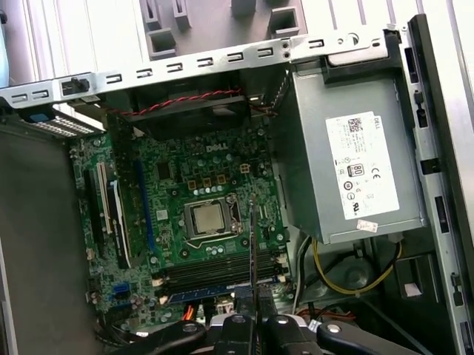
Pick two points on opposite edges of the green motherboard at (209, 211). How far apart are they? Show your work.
True size: about 24.3 cm
Endpoints: (83, 228), (279, 203)
Size in the image = sqrt((279 - 83)^2 + (228 - 203)^2) = 198 px
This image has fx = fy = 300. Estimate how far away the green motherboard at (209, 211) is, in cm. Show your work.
Distance = focal length * true size / size in the image = 300 * 24.3 / 198 = 36.8 cm
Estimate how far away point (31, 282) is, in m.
0.265
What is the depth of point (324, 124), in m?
0.223
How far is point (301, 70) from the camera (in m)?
0.224
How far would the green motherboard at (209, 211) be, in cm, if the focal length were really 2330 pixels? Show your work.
Distance = focal length * true size / size in the image = 2330 * 24.3 / 198 = 286.0 cm
